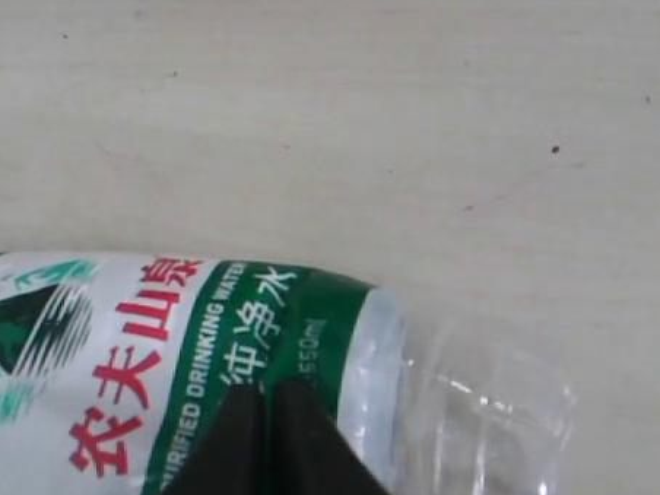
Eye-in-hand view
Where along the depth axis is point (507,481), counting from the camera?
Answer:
~14.6 cm.
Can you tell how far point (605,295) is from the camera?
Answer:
~14.9 cm.
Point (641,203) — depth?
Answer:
~15.2 cm.
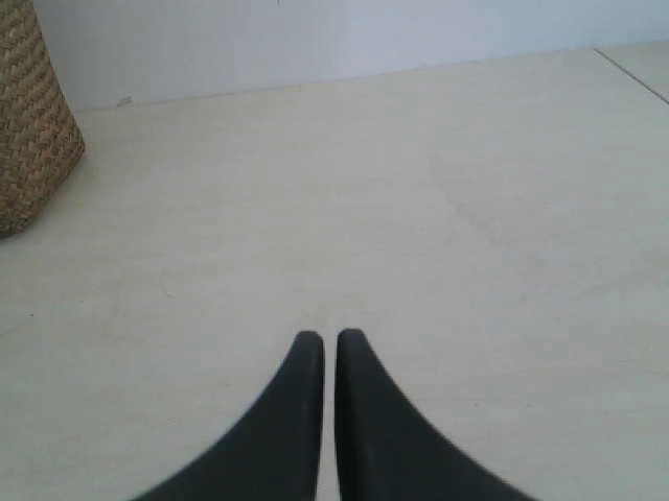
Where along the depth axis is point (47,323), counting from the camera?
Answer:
~36.8 cm.
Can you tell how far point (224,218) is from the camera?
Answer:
~45.1 cm.
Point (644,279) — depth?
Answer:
~34.9 cm.
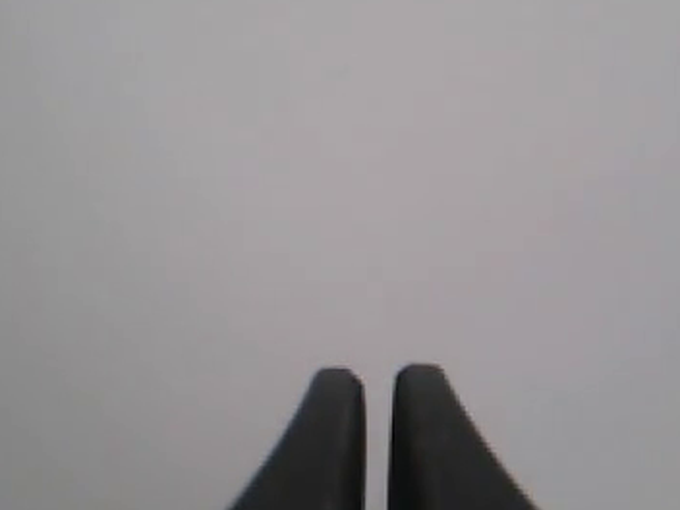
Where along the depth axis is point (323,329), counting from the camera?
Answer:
~59.5 cm.
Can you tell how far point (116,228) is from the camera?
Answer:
~55.3 cm.
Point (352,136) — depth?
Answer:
~56.7 cm.
